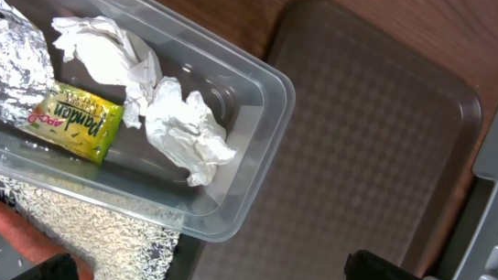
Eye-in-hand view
how much do we translate the arm in the plane at right angles to the fingers to target the foil wrapper at pixel (x=7, y=82)
left 16.5 cm; up 2.5 cm
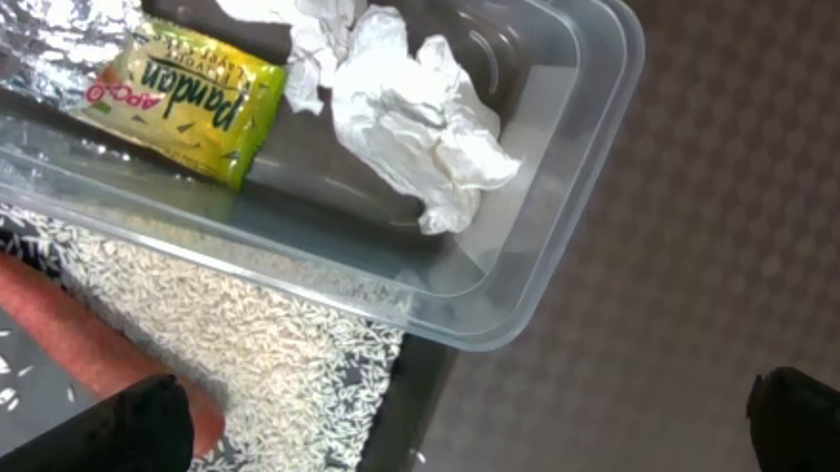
how much do we translate the arm in the plane at right angles to the fingers to target the foil wrapper at pixel (x=39, y=20)
left 16.6 cm; up 2.4 cm
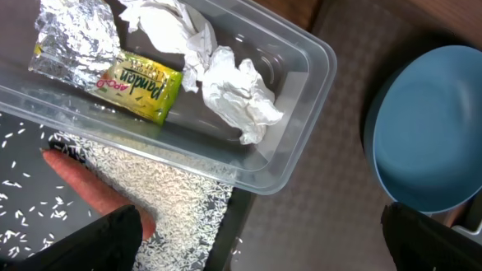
how much do we translate the arm in the plane at right angles to the fingers to target the foil wrapper at pixel (x=76, y=51)
left 16.6 cm; up 2.5 cm
